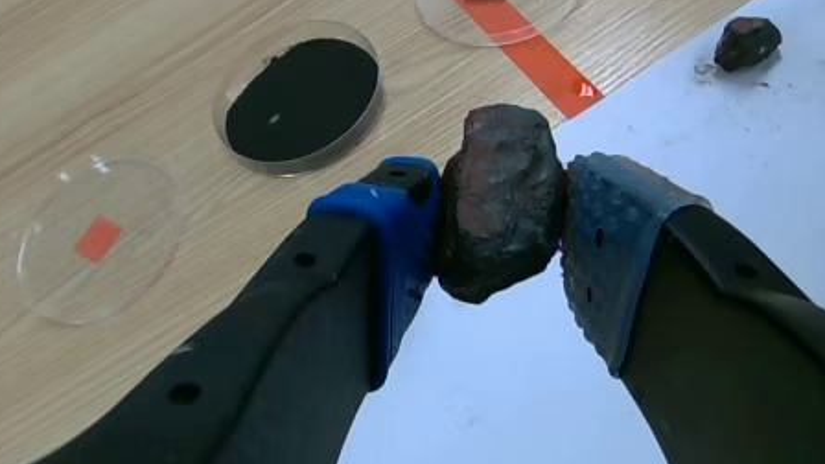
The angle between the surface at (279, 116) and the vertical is 88 deg.
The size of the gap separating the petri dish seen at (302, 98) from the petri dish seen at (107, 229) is 3.1 centimetres.
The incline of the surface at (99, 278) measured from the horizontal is 1 deg.
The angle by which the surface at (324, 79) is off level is 2 deg.
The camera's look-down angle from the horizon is 59 deg.
